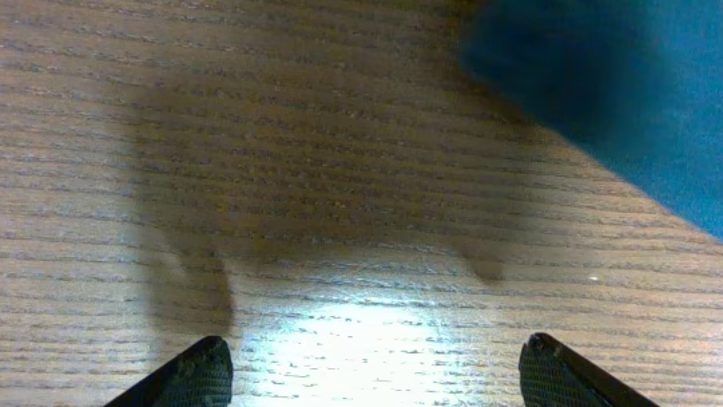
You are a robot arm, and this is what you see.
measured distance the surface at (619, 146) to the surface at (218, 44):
10 cm
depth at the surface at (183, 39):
9 cm
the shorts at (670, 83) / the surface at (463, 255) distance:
7 cm
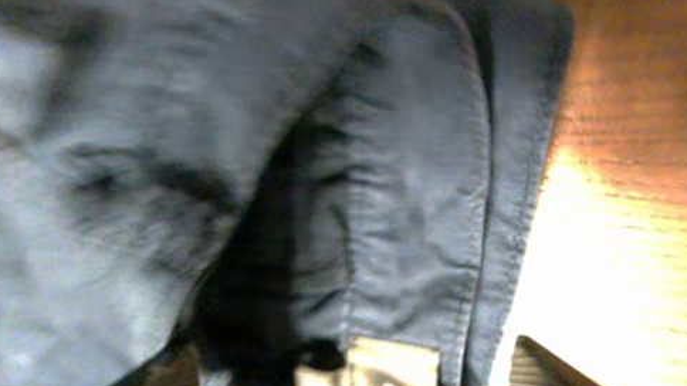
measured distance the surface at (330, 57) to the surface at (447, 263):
7 cm
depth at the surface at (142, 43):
17 cm
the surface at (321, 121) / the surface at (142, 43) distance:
8 cm
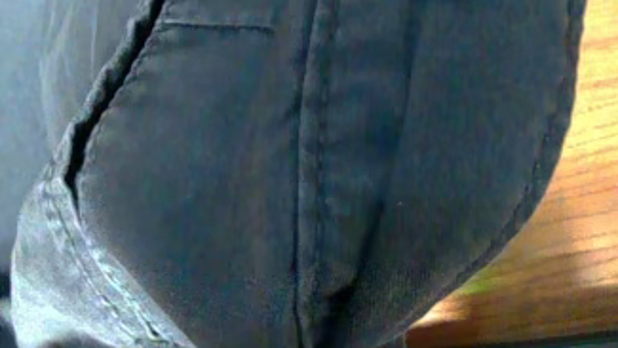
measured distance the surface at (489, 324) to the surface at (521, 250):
4 cm
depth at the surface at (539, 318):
29 cm
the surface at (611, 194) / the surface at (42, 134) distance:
26 cm
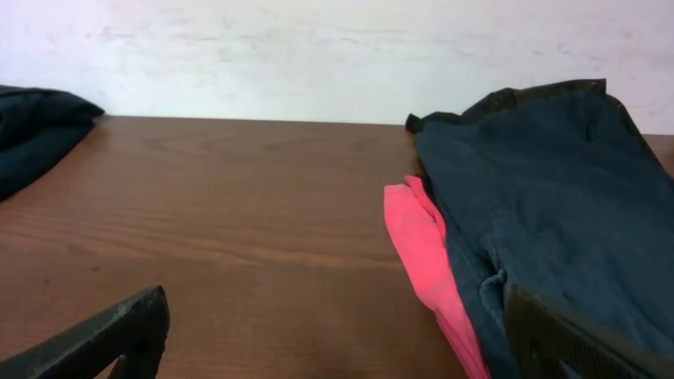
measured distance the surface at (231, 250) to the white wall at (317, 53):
36 cm
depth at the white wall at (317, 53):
55 cm
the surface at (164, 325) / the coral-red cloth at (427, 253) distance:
28 cm
